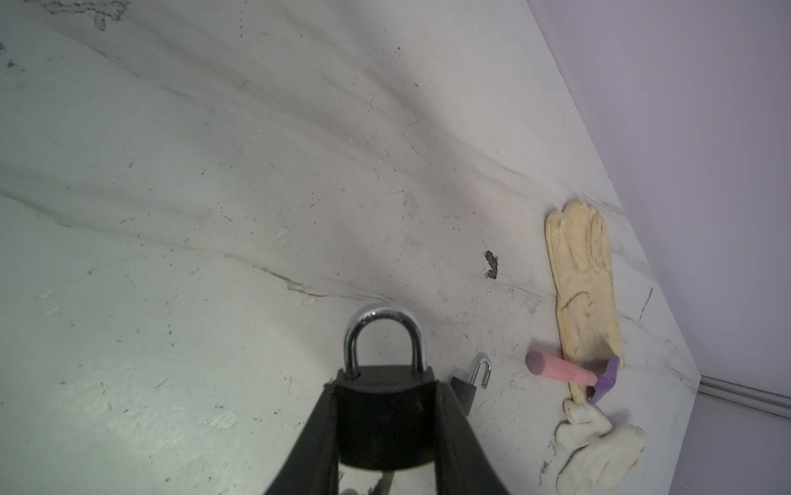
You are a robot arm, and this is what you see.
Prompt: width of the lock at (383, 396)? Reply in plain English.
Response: A grasp on the lock at (383, 396) requires a jaw opening of about 3.1 cm.

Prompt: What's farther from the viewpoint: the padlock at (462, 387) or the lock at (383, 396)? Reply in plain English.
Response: Between the padlock at (462, 387) and the lock at (383, 396), the greater distance from the camera belongs to the padlock.

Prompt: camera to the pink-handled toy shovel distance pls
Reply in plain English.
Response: The camera is separated from the pink-handled toy shovel by 31.6 cm.

